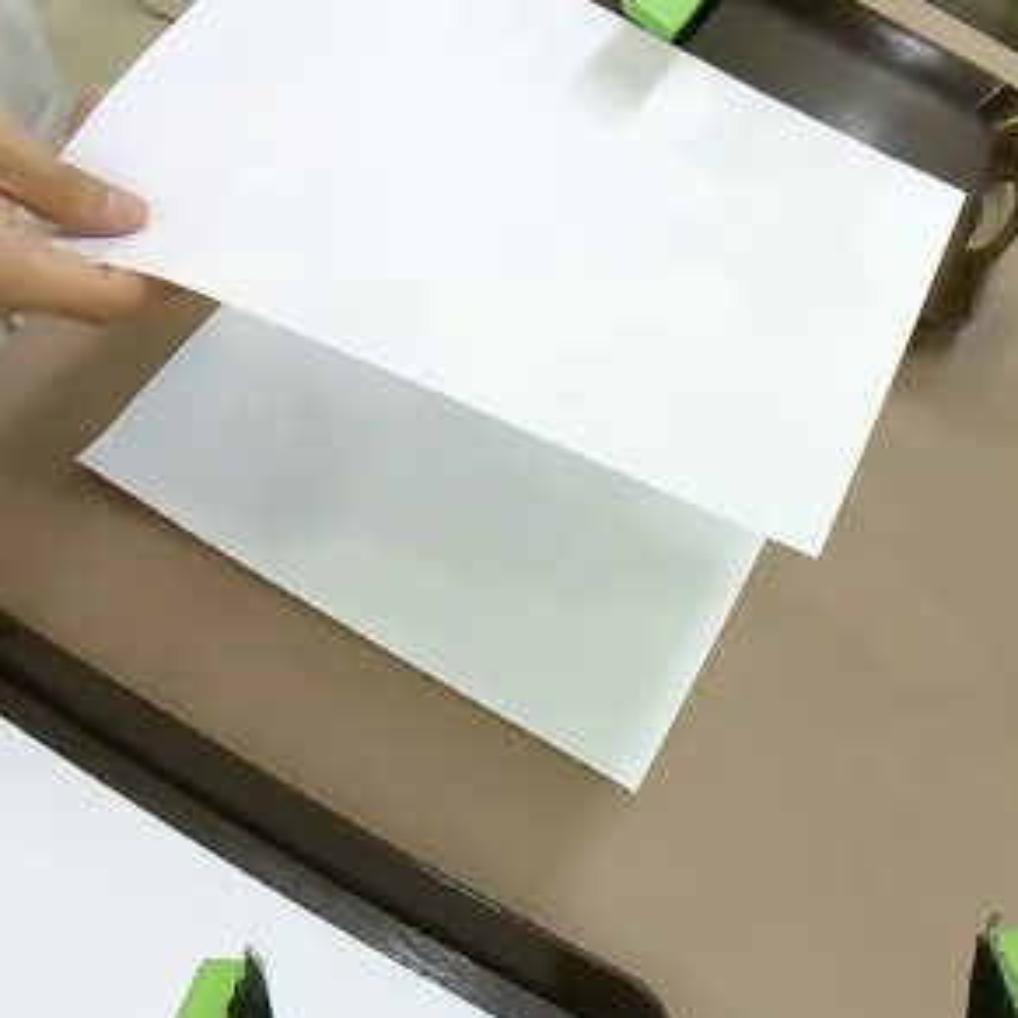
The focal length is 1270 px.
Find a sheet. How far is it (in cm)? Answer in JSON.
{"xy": [536, 578], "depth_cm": 58.8}
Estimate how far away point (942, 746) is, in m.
0.597
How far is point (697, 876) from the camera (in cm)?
53.6
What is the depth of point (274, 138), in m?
0.445
